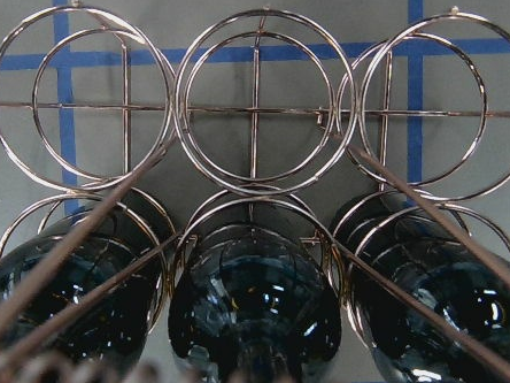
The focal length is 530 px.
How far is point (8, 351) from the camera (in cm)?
16.7
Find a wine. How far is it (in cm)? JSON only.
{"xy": [254, 308], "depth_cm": 18.8}
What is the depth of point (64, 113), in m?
0.36
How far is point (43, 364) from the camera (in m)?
0.16
